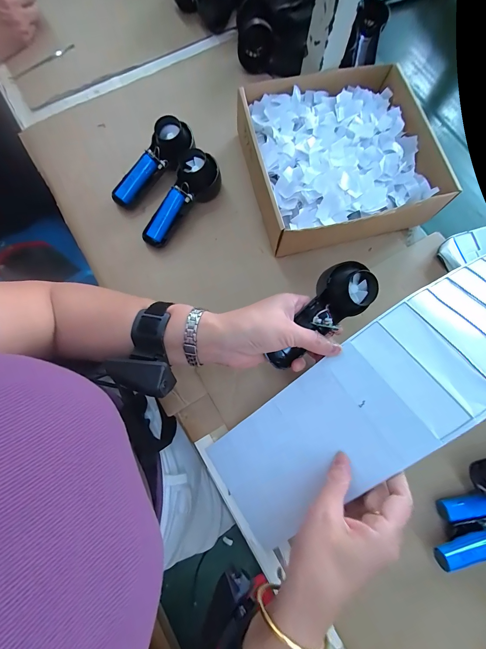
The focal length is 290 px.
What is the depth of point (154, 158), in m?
0.403
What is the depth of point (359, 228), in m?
0.388
